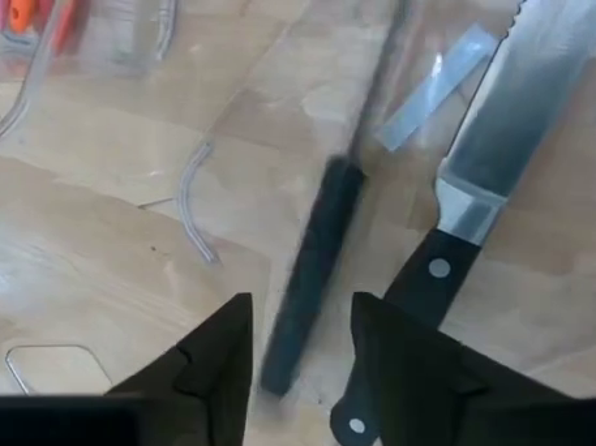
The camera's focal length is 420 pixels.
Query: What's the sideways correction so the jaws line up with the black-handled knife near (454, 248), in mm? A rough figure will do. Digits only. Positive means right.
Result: +48
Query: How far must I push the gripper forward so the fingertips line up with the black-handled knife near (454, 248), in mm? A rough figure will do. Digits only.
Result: 22
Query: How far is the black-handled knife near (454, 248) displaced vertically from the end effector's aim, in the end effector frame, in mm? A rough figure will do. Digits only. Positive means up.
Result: +8
